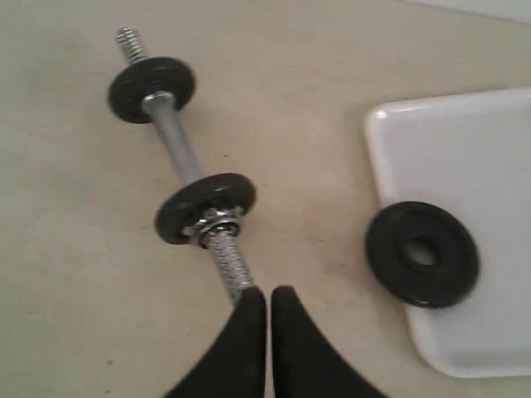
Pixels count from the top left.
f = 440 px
Where should a highlight box go to cover the plate located at (x=422, y=254), right or left? -> right
Because of the plate located at (x=422, y=254), which side of the frame is the risky lane, right or left? -> right
If the tray located at (x=490, y=154) were pushed a little toward the left edge of the frame, would it get farther from the centre? -> no
